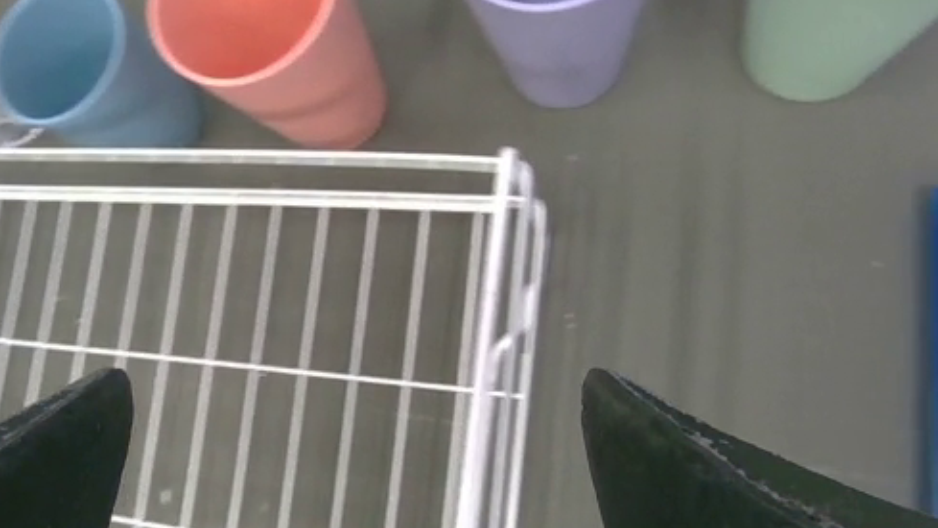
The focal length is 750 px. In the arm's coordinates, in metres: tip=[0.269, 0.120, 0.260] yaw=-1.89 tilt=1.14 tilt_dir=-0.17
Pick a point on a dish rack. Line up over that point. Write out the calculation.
Dish rack: at (317, 315)
Where the gripper would land: (500, 436)
Error right in the picture ~ -0.098 m
Error up in the picture ~ 0.066 m
Picture right, in the arm's axes = (cos(yaw), sin(yaw)) = (cos(-1.89), sin(-1.89)) = (-0.314, -0.949)
Picture up, in the arm's axes = (-sin(yaw), cos(yaw)) = (0.949, -0.314)
Move = error right * picture right + error up * picture up = -0.098 * (-0.314, -0.949) + 0.066 * (0.949, -0.314) = (0.093, 0.072) m
Goal = tip + move = (0.269, 0.120) + (0.093, 0.072) = (0.362, 0.192) m
Distance to move = sqrt(0.093**2 + 0.072**2) = 0.118 m
Lined up already (within 0.02 m)? 0.118 >= 0.02, so no
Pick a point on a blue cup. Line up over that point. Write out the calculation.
Blue cup: at (77, 73)
Where the gripper would land: (500, 436)
Error right in the picture ~ -0.224 m
Error up in the picture ~ 0.200 m
Picture right, in the arm's axes = (cos(yaw), sin(yaw)) = (cos(-1.89), sin(-1.89)) = (-0.314, -0.949)
Picture up, in the arm's axes = (-sin(yaw), cos(yaw)) = (0.949, -0.314)
Move = error right * picture right + error up * picture up = -0.224 * (-0.314, -0.949) + 0.200 * (0.949, -0.314) = (0.260, 0.150) m
Goal = tip + move = (0.269, 0.120) + (0.260, 0.150) = (0.529, 0.270) m
Distance to move = sqrt(0.260**2 + 0.150**2) = 0.300 m
Lined up already (within 0.02 m)? 0.300 >= 0.02, so no
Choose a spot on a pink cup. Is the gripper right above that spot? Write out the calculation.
Pink cup: at (252, 8)
Where the gripper would land: (500, 436)
Error right in the picture ~ -0.108 m
Error up in the picture ~ 0.209 m
Picture right, in the arm's axes = (cos(yaw), sin(yaw)) = (cos(-1.89), sin(-1.89)) = (-0.314, -0.949)
Picture up, in the arm's axes = (-sin(yaw), cos(yaw)) = (0.949, -0.314)
Move = error right * picture right + error up * picture up = -0.108 * (-0.314, -0.949) + 0.209 * (0.949, -0.314) = (0.232, 0.037) m
Goal = tip + move = (0.269, 0.120) + (0.232, 0.037) = (0.501, 0.157) m
Distance to move = sqrt(0.232**2 + 0.037**2) = 0.235 m
Lined up (within 0.02 m)? 0.235 >= 0.02, so no
